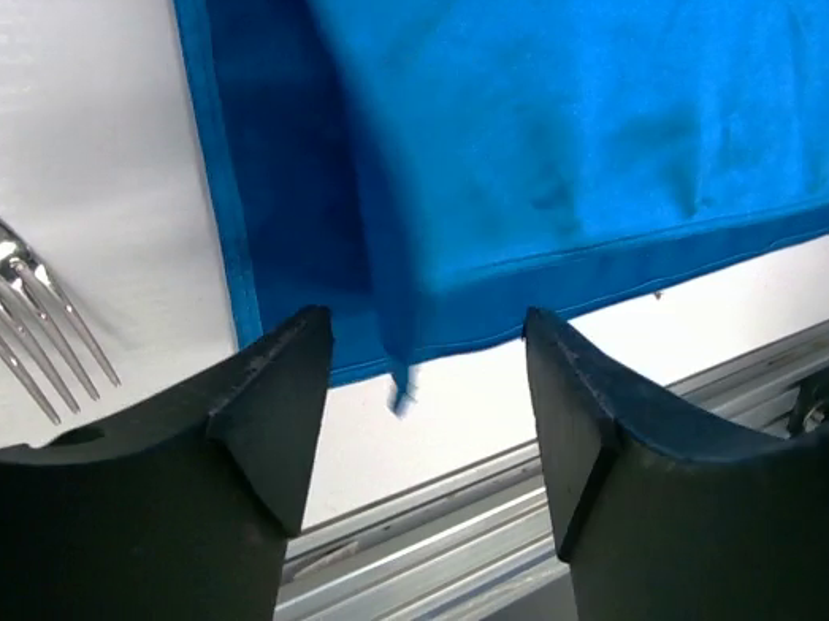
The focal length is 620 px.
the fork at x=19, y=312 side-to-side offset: Left: 11.9 cm.
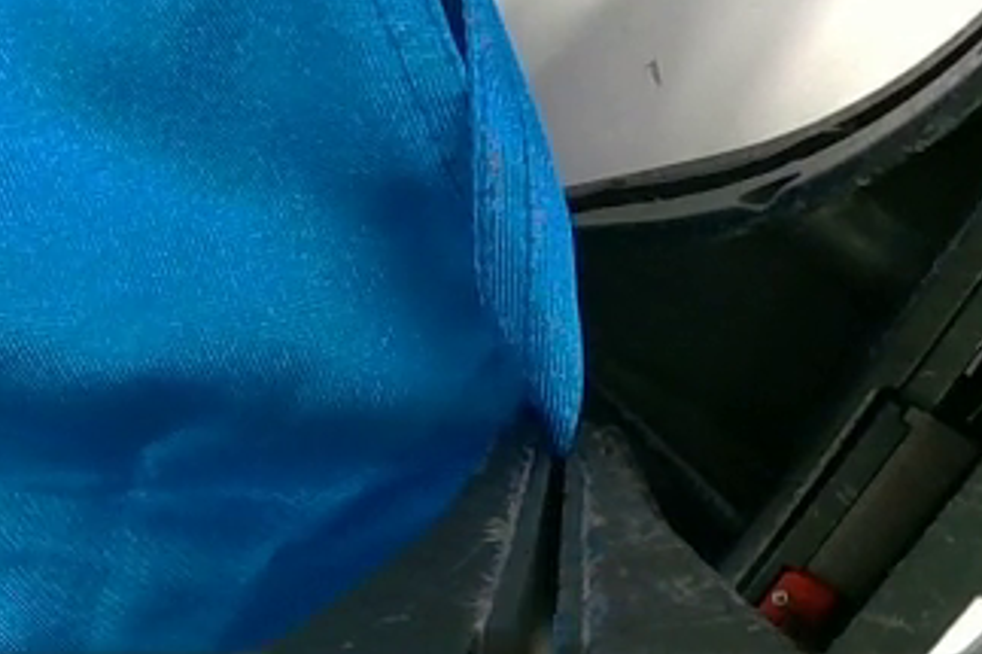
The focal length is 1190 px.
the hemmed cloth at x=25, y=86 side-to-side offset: Left: 7.4 cm.
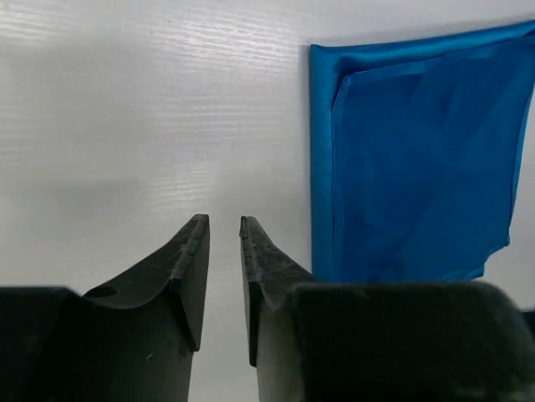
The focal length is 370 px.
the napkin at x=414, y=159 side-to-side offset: Right: 14.9 cm.
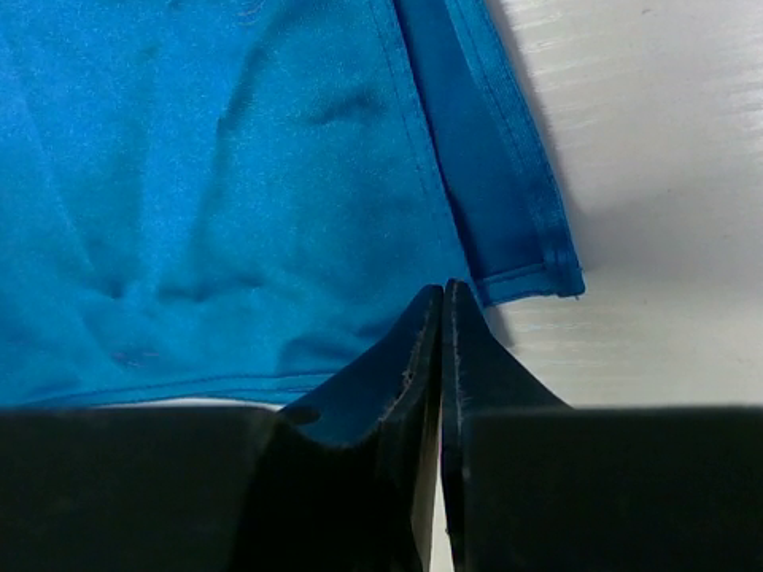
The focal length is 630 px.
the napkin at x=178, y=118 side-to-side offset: Left: 7.6 cm.
